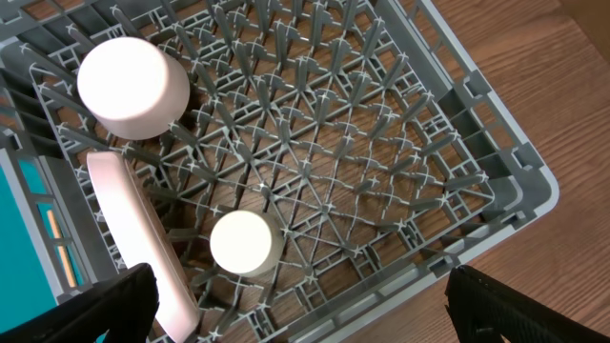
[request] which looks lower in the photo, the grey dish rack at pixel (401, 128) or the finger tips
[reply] the finger tips
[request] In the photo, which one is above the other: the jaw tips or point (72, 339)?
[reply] the jaw tips
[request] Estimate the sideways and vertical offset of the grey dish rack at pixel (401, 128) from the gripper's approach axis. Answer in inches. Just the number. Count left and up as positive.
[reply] (-5.2, -2.0)
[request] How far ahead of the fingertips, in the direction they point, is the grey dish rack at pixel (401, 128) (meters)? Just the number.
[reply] 0.332
